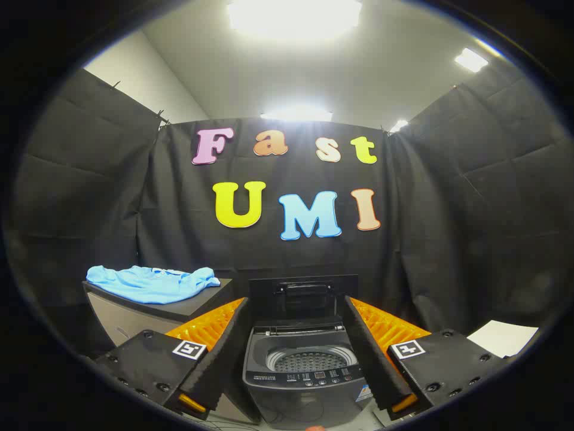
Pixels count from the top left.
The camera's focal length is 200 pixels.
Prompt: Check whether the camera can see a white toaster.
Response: no

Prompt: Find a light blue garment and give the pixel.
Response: [152, 282]

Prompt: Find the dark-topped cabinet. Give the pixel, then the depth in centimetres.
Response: [176, 311], 28.8 centimeters

